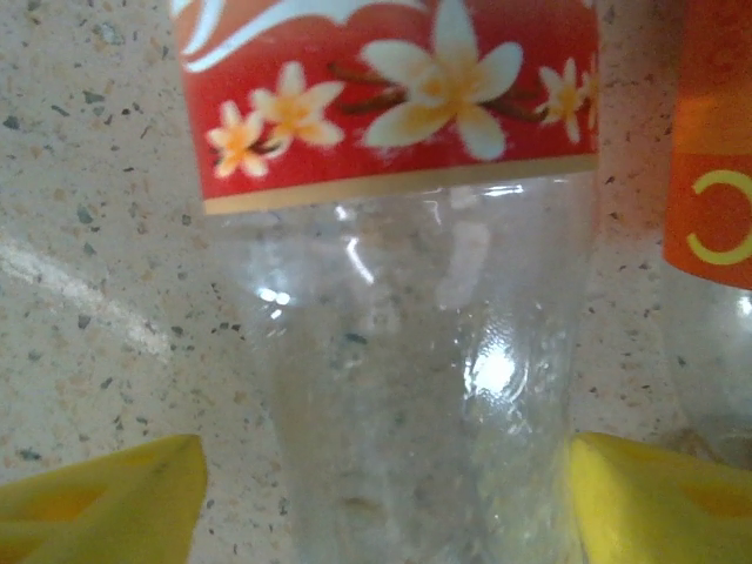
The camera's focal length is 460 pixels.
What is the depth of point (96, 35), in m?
0.094
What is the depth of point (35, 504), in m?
0.069
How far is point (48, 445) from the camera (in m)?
0.111
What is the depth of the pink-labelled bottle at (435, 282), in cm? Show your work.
Physical size ≈ 8.7 cm
Endpoints: (234, 282), (583, 282)
Size in the image = 583 − 234 = 349 px
Depth = focal length × physical size / size in the image = 460 × 8.7 / 349 = 11.5 cm
